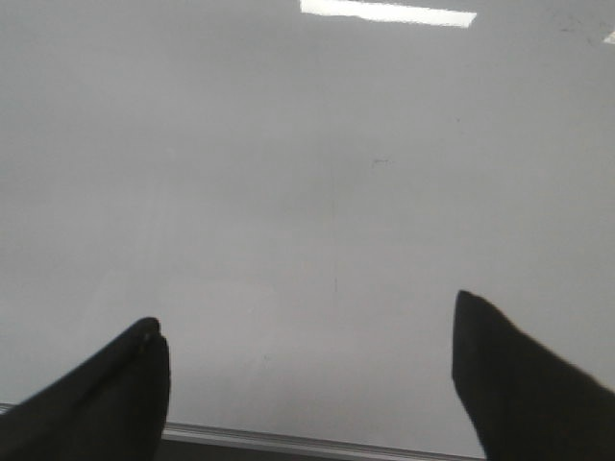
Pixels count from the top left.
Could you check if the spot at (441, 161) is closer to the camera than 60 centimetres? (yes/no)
yes
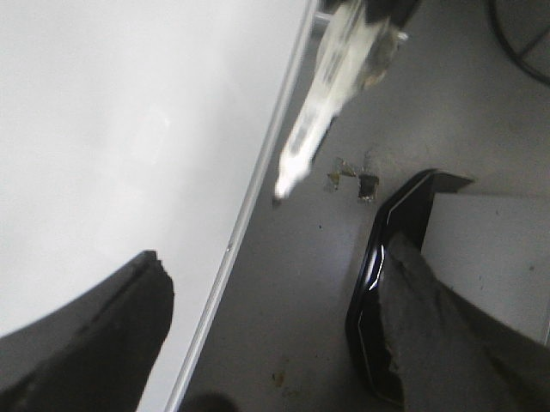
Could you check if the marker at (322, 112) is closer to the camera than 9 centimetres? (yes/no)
no
